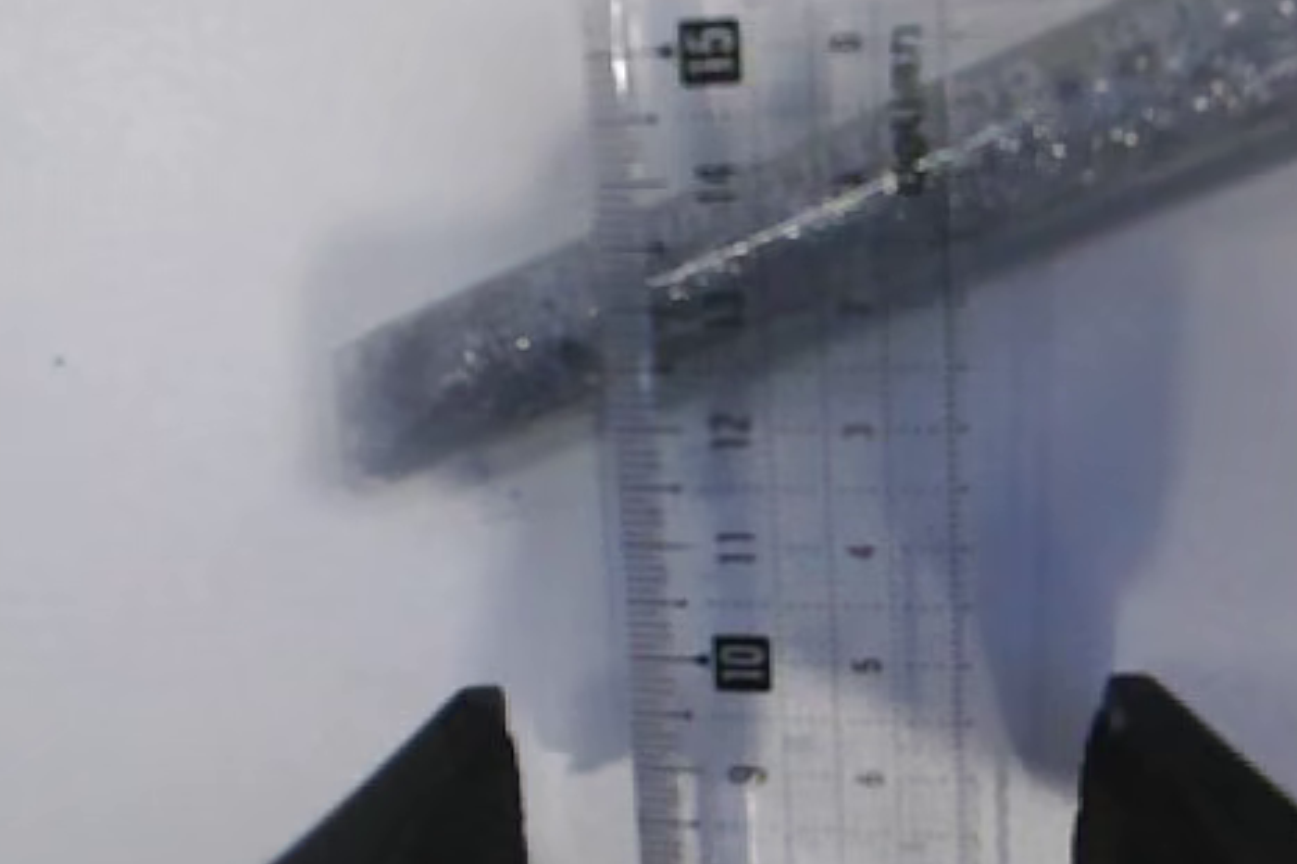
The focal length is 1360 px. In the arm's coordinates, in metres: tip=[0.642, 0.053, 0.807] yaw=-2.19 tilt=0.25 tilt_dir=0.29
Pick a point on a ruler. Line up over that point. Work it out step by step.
Ruler: pixel (787, 543)
Going straight down, the gripper lands at: (792, 720)
Offset right in the image ≈ 0.001 m
Offset up in the image ≈ 0.018 m
Image right, in the arm's axes = (cos(yaw), sin(yaw)) = (cos(-2.19), sin(-2.19)) = (-0.580, -0.814)
Image up, in the arm's axes = (-sin(yaw), cos(yaw)) = (0.814, -0.580)
Move = offset right × image right + offset up × image up = 0.001 × (-0.580, -0.814) + 0.018 × (0.814, -0.580) = (0.014, -0.011) m
New position = tip + move = (0.642, 0.053) + (0.014, -0.011) = (0.656, 0.042) m
Length of the move = √(0.014² + (-0.011)²) = 0.018 m
Lined up before the move (within 0.02 m)? 0.018 < 0.02, so yes
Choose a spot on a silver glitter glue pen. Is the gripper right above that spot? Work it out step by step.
Silver glitter glue pen: pixel (1078, 98)
Going straight down, the gripper lands at: (792, 720)
Offset right in the image ≈ 0.022 m
Offset up in the image ≈ 0.054 m
Image right, in the arm's axes = (cos(yaw), sin(yaw)) = (cos(-2.19), sin(-2.19)) = (-0.580, -0.814)
Image up, in the arm's axes = (-sin(yaw), cos(yaw)) = (0.814, -0.580)
Move = offset right × image right + offset up × image up = 0.022 × (-0.580, -0.814) + 0.054 × (0.814, -0.580) = (0.031, -0.049) m
New position = tip + move = (0.642, 0.053) + (0.031, -0.049) = (0.673, 0.004) m
Length of the move = √(0.031² + (-0.049)²) = 0.058 m
Lined up (within 0.02 m)? 0.058 ≥ 0.02, so no
